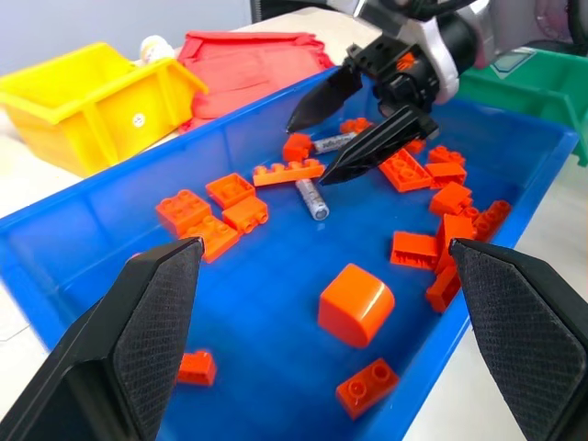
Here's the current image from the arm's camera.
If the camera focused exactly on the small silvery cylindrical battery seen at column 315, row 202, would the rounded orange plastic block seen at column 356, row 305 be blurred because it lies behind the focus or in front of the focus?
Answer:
In front of the focus.
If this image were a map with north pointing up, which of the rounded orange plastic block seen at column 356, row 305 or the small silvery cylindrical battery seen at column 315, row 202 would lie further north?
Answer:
The small silvery cylindrical battery.
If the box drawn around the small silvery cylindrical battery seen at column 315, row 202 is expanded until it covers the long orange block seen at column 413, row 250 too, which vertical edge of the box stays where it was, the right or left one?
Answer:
Left.
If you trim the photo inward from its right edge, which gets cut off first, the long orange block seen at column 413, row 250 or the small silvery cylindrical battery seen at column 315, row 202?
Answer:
The long orange block.
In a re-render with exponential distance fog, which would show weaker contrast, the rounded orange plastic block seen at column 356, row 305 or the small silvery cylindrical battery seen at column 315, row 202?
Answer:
The small silvery cylindrical battery.
